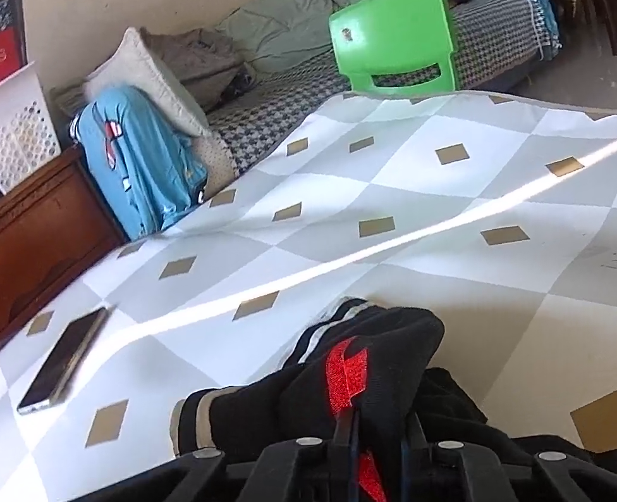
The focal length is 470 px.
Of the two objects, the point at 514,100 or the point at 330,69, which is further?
the point at 330,69

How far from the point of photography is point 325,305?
1.326ft

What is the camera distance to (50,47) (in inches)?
46.30

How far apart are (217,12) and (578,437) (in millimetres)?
1649

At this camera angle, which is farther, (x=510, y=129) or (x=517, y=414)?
(x=510, y=129)

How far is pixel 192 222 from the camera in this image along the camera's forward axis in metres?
0.738

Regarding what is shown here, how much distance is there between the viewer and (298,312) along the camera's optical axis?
40.8cm

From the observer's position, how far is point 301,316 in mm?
402

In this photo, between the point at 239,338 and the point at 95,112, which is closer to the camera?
the point at 239,338

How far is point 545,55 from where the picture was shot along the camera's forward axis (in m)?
1.616

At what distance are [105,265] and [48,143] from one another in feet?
1.506

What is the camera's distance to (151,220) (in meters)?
0.812

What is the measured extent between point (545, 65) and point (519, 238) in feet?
5.975

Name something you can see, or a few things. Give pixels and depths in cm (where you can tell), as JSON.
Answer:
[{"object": "wooden cabinet", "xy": [16, 256], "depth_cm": 88.3}, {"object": "black garment", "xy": [370, 357]}, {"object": "green plastic chair", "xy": [392, 38], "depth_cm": 87.0}, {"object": "cluttered sofa", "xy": [275, 79]}]

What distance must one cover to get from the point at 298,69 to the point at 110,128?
67.0 centimetres

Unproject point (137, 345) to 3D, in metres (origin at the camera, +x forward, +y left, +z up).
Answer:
(0.437, 0.170, -0.088)

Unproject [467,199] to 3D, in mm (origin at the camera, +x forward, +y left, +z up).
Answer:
(547, -190, 66)

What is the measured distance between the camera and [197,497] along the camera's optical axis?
7.0cm
